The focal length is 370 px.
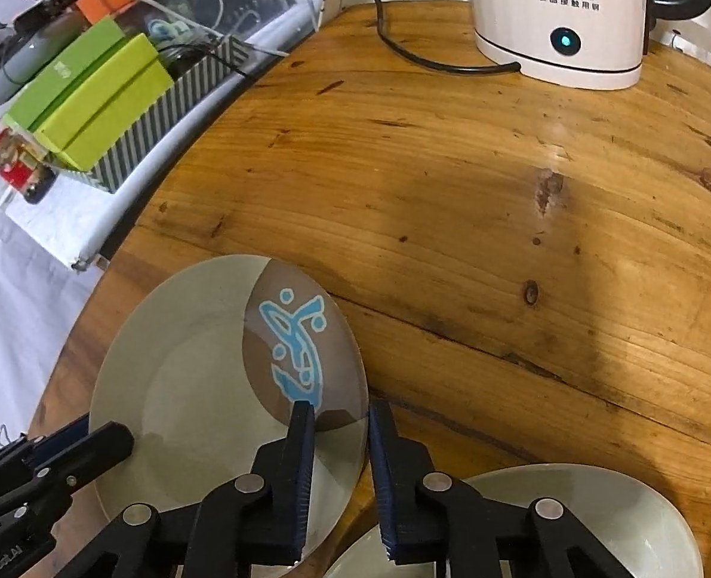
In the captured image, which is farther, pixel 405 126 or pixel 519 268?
pixel 405 126

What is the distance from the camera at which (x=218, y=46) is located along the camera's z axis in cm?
32.3

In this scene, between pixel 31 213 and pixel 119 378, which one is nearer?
pixel 119 378

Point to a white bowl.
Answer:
[606, 532]

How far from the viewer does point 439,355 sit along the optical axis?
140 millimetres

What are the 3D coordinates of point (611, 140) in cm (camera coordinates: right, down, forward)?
(15.3, -9.2, 16.7)

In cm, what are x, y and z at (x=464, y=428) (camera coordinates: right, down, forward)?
(4.1, 5.0, 12.4)

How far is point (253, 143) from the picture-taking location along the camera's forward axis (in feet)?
0.81

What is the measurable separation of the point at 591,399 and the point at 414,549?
3.74 inches

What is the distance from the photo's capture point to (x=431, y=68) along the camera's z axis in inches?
9.38

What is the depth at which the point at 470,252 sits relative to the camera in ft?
0.52

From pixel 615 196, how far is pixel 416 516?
0.17 meters

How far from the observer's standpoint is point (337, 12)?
0.35 meters

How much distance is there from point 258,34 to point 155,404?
0.47 m

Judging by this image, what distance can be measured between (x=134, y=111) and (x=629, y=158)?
431 mm

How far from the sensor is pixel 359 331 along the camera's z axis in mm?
154

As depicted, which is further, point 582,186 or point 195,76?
point 195,76

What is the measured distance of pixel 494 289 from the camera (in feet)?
0.48
